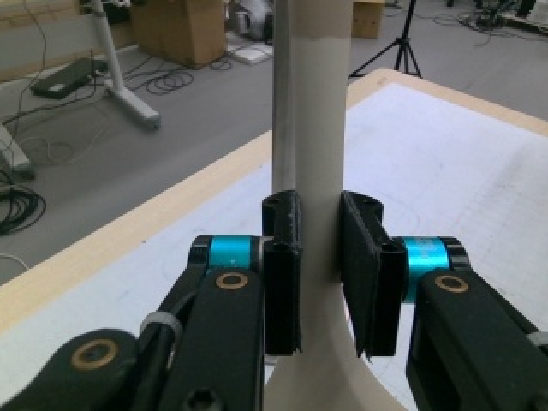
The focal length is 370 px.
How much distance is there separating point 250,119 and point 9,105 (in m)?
1.23

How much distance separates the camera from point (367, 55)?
2.55m

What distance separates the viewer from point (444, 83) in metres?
2.26

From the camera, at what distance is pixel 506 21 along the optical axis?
3123 millimetres

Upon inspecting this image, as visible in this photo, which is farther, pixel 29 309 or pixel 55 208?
pixel 55 208

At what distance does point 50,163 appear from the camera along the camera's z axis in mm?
1566

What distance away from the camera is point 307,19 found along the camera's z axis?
92 millimetres

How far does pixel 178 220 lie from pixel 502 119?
0.61 m

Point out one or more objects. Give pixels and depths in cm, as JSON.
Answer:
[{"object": "handle", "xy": [322, 129], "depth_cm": 9.6}]

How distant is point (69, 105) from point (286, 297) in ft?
7.15

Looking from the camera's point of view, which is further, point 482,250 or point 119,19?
point 119,19

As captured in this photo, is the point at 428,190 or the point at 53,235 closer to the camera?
the point at 428,190

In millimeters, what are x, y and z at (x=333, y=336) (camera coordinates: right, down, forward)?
(17, 37, 106)

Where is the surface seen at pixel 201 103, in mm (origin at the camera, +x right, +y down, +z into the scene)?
(-381, -537, 1967)

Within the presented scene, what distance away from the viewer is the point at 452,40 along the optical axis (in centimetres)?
281.8

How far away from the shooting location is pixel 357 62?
2.47m

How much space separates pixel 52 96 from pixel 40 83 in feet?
0.48

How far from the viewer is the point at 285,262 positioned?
0.252 ft
